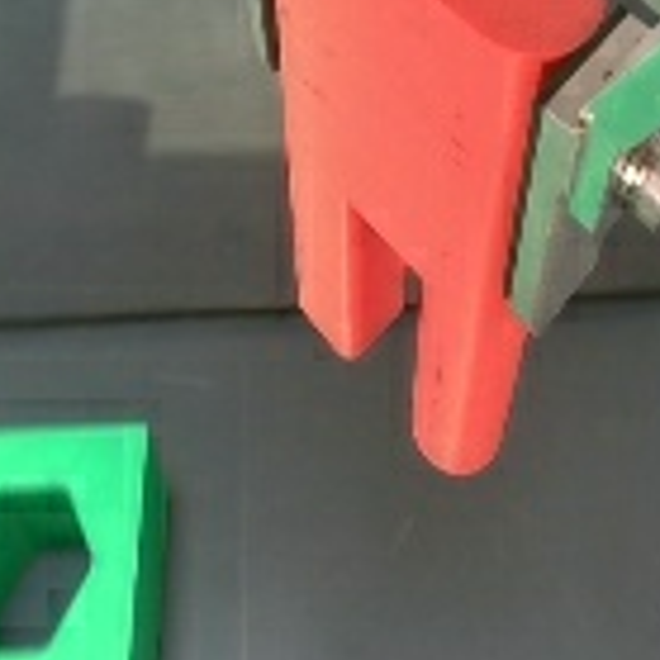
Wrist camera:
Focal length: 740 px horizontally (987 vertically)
What distance separates the spot at (273, 562) from the camera? A rough figure will do.
13 inches

The spot at (311, 353) is how far from the camera? A rough figure will do.
15 inches

depth from camera for the spot at (163, 591)
A rough figure will do.
13 inches

Now determine: the spot at (448, 434) or the spot at (220, 254), which is farther from the camera?
The spot at (220, 254)

